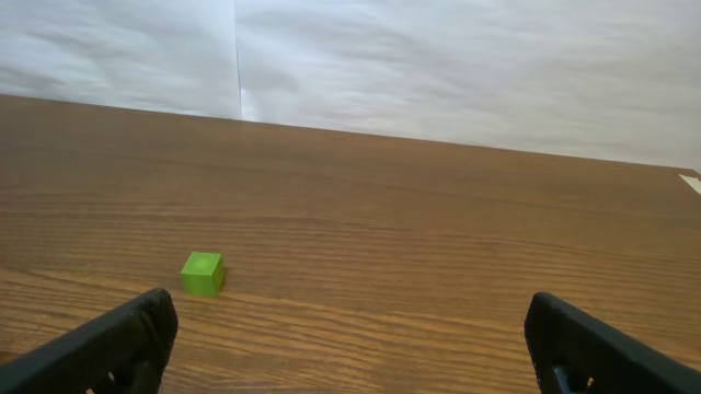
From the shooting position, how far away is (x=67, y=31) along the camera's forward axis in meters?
0.58

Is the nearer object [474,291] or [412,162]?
[474,291]

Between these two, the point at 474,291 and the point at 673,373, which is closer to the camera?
the point at 673,373

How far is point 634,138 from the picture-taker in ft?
1.97

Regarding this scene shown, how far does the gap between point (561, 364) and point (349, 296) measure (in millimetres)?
248

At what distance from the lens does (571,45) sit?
526mm

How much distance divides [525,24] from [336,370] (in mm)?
529

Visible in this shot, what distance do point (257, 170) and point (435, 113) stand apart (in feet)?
1.02

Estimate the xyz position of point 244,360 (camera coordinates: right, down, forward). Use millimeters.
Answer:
(-76, 117, 261)

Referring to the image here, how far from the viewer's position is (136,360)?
0.08 m

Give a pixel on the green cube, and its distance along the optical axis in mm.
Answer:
[203, 273], 300 mm

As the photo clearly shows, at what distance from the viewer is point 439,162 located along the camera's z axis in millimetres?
565

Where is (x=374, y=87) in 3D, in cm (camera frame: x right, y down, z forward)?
(4.1, -18.6, 58.7)

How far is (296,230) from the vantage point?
395mm

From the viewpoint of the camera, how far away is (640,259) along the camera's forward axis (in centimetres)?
40.2

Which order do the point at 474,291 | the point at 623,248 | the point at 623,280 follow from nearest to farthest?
the point at 474,291 < the point at 623,280 < the point at 623,248

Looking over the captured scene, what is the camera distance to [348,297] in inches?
12.65

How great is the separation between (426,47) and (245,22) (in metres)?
0.28
